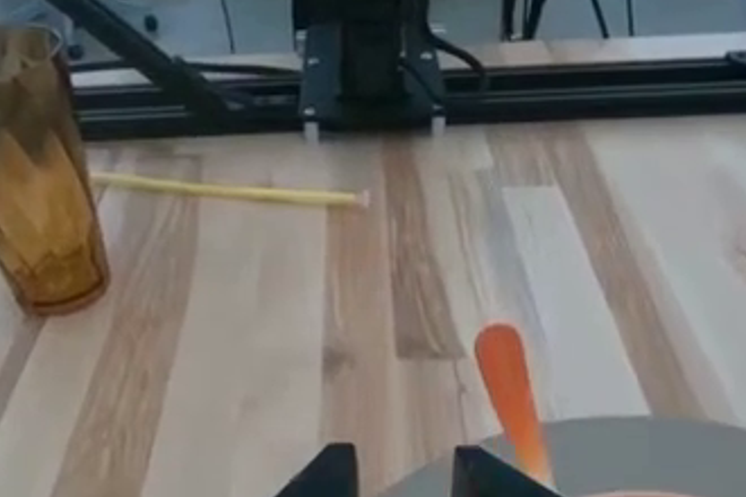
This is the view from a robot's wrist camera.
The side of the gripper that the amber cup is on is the left.
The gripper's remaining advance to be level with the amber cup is 12 inches.
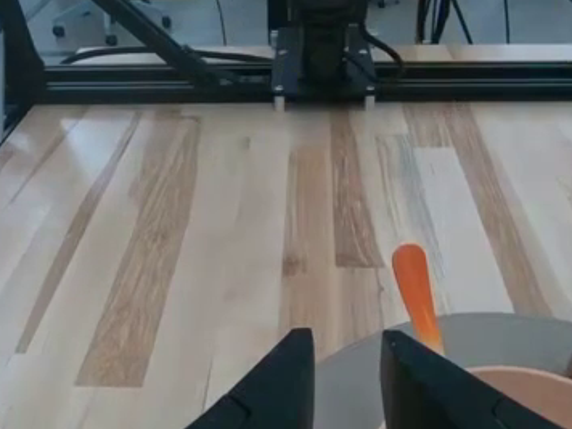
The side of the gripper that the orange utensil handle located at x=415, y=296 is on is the right.
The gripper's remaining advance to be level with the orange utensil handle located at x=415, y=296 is 5 inches.
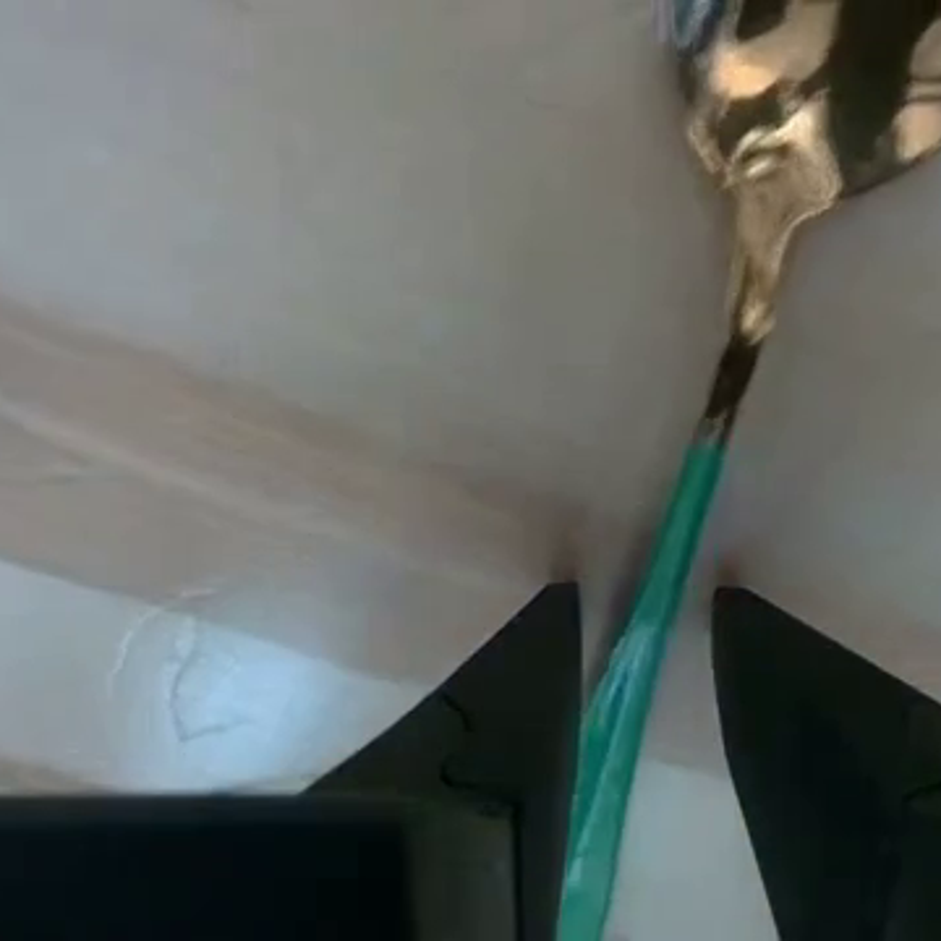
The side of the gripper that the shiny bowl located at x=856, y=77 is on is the right.
